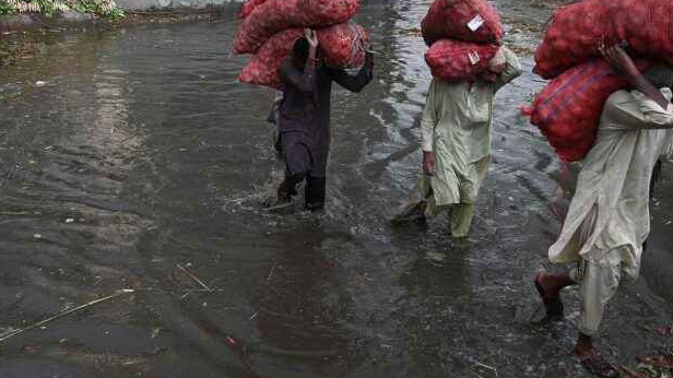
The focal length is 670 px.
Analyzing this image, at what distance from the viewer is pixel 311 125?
15.4 ft

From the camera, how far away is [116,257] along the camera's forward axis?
4318 mm

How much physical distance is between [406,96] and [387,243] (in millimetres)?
4122

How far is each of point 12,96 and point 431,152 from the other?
567 centimetres

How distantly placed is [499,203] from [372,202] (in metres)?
1.02

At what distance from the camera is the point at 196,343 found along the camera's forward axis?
347 centimetres

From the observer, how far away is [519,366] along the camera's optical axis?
10.9 ft

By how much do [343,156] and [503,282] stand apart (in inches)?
98.0

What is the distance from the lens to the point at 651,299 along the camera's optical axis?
391cm

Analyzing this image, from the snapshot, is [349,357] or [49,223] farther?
[49,223]

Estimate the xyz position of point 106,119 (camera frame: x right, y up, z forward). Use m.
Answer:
(-2.43, 0.74, 7.16)

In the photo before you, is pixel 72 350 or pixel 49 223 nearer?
pixel 72 350

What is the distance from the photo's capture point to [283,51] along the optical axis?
4.43m

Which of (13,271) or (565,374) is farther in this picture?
(13,271)

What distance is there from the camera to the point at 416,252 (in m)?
4.54

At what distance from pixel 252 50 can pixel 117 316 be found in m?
1.99

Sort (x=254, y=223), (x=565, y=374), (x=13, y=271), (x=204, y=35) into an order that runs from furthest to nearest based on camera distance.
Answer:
(x=204, y=35), (x=254, y=223), (x=13, y=271), (x=565, y=374)

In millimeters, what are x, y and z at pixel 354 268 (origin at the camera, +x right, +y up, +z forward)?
(117, -508, 4314)

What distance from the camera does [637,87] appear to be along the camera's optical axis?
2701 millimetres

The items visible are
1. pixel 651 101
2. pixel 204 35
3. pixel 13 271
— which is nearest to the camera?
pixel 651 101

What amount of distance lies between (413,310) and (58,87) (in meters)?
6.28

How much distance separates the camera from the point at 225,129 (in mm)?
6933

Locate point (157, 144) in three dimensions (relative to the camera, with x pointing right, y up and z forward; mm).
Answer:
(-1704, 424, 6447)
